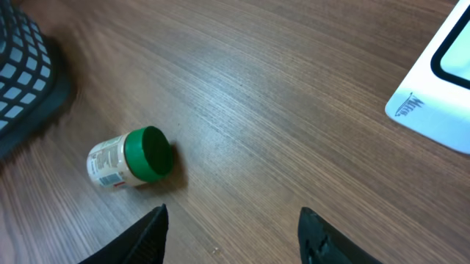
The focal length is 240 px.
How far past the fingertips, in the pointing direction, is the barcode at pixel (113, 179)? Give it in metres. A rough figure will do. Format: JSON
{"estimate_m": 0.16}
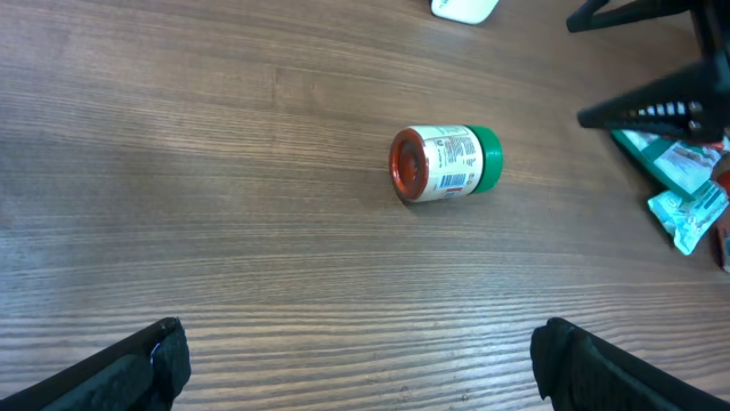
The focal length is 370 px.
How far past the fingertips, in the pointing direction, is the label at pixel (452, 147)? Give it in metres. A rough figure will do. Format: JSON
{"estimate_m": 0.23}
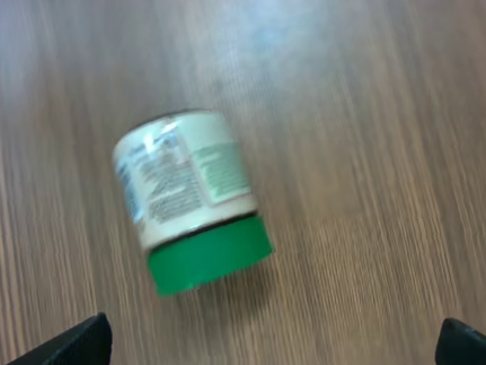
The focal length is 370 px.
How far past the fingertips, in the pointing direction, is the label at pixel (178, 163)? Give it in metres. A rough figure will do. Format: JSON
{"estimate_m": 0.09}
